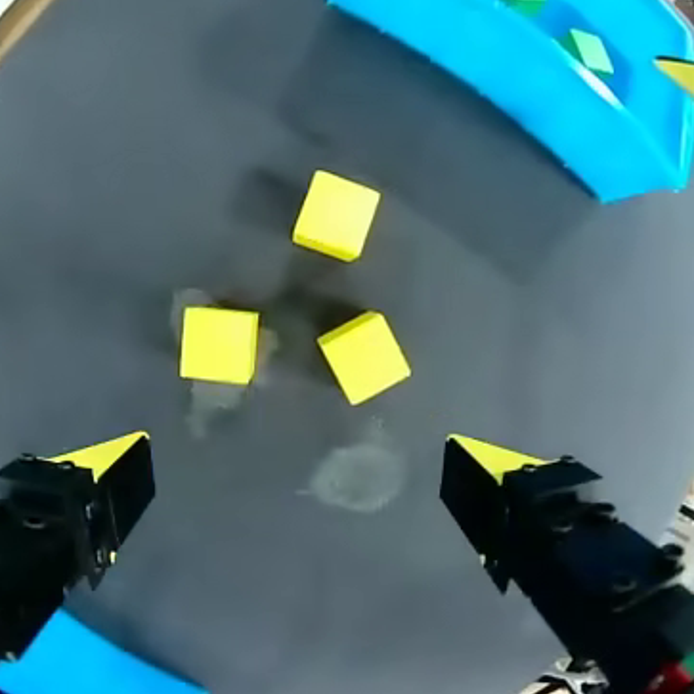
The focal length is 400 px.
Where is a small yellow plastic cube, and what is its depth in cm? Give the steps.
Location: (220, 337)
Edges: (183, 343), (257, 348)
Size in pixels = sqrt((257 - 183)^2 + (348 - 343)^2) = 74 px
Physical size: about 3.2 cm
Distance from the camera = focal length * physical size / size in pixels = 400 * 3.2 / 74 = 17.3 cm
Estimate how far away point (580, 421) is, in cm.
20.3
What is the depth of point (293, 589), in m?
0.196
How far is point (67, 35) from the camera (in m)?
0.197
